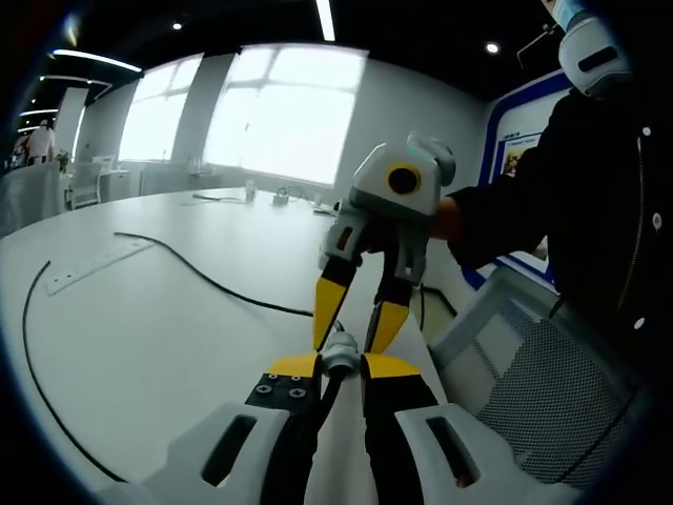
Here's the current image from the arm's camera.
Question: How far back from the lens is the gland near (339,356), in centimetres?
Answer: 10.9 centimetres

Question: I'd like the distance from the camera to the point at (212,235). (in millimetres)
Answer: 535 millimetres

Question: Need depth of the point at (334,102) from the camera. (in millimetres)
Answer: 2034 millimetres

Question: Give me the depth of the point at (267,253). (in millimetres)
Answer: 515 millimetres

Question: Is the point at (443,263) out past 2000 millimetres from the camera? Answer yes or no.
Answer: Yes

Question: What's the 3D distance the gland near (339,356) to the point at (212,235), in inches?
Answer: 22.0 inches

